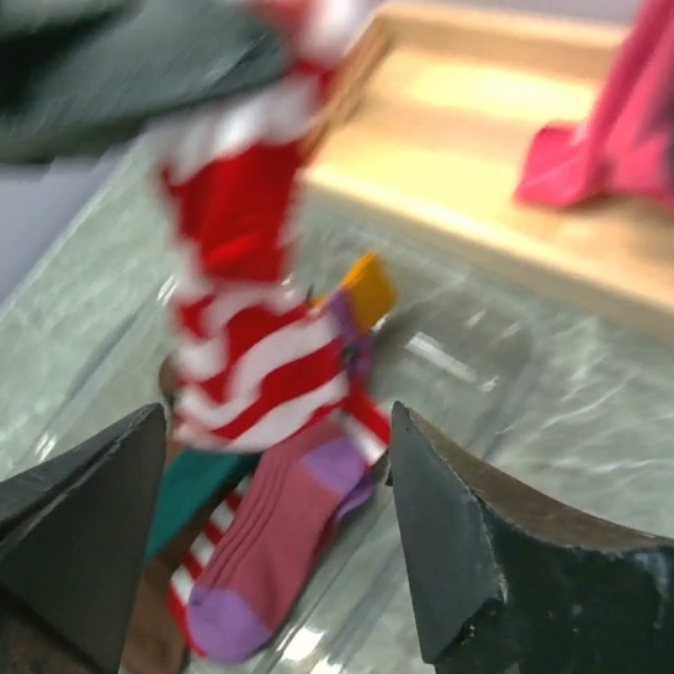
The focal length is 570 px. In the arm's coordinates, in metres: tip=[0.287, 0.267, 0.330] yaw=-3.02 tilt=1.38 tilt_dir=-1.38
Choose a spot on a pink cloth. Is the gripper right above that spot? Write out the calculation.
Pink cloth: at (615, 153)
Spot straight below the gripper: (450, 565)
Error right in the picture ≈ 0.154 m
Error up in the picture ≈ 0.240 m
Picture right, in the arm's axes = (cos(yaw), sin(yaw)) = (cos(-3.02), sin(-3.02)) = (-0.993, -0.121)
Picture up, in the arm's axes = (-sin(yaw), cos(yaw)) = (0.121, -0.993)
Move = error right × picture right + error up × picture up = 0.154 × (-0.993, -0.121) + 0.240 × (0.121, -0.993) = (-0.124, -0.257) m
Target = tip + move = (0.287, 0.267) + (-0.124, -0.257) = (0.163, 0.010) m
Length of the move = √((-0.124)² + (-0.257)²) = 0.285 m
Lined up (within 0.02 m)? 0.285 ≥ 0.02, so no
